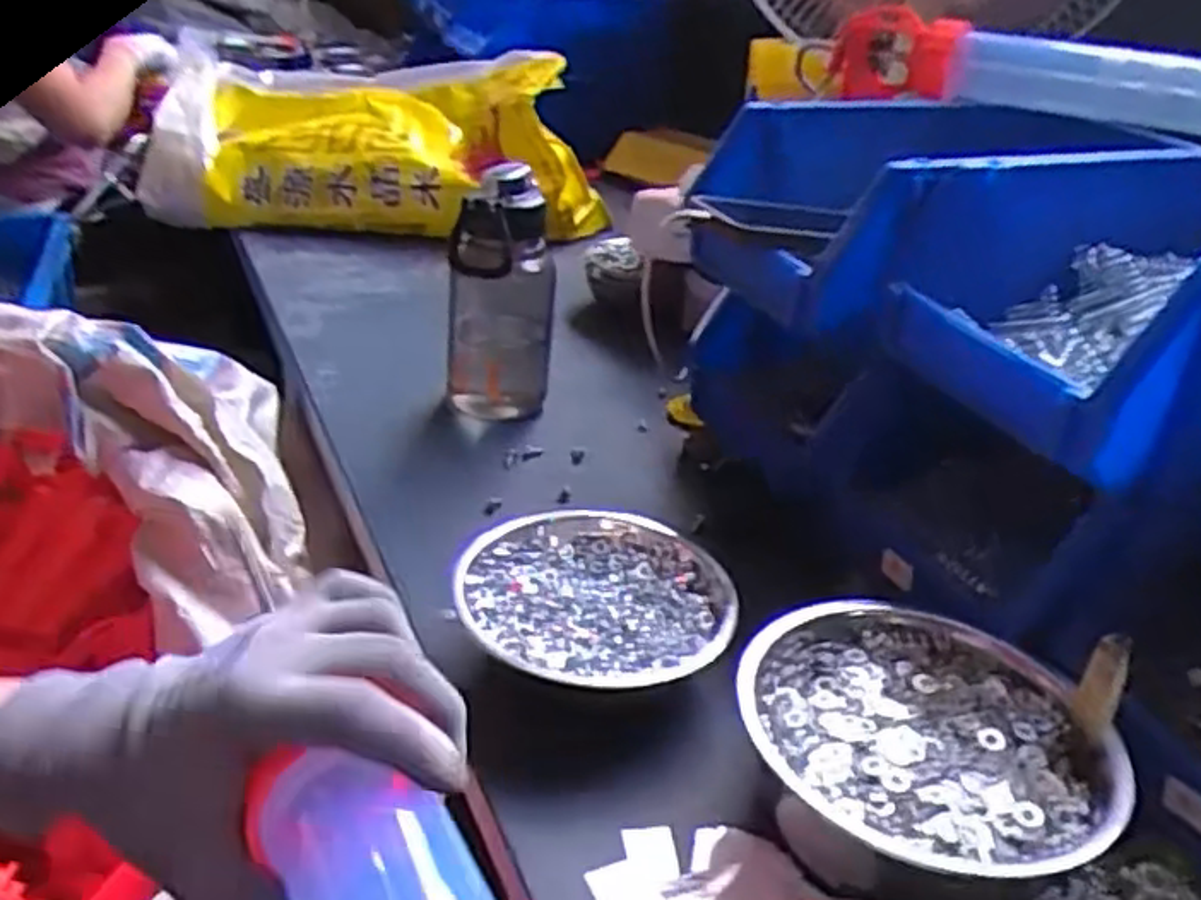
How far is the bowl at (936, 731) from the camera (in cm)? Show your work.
Opposite edges: (751, 744), (1126, 746)
True size ≈ 19.5 cm
Size in pixels = √((1126 − 751)² + (746 − 744)²) = 375 px
Focal length ≈ 1010 px
Depth = focal length × true size / size in pixels = 1010 × 19.5 / 375 = 52.5 cm
